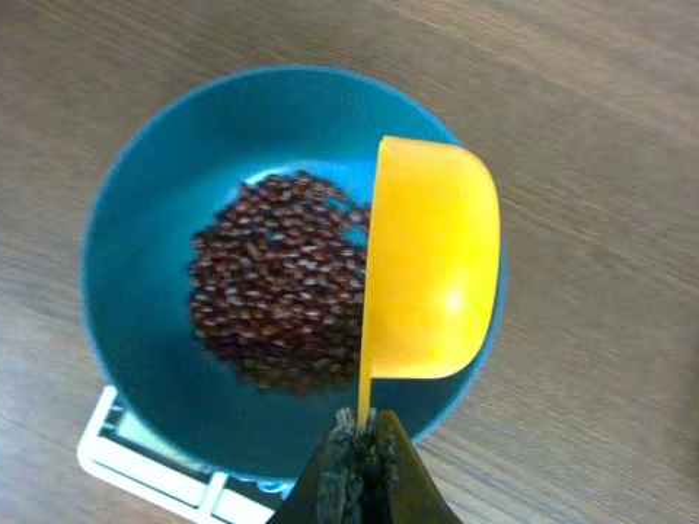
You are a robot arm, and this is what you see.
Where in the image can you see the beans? (275, 297)
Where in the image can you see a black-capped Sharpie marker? not in view
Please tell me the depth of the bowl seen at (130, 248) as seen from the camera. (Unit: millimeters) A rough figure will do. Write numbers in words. two hundred thirteen millimetres
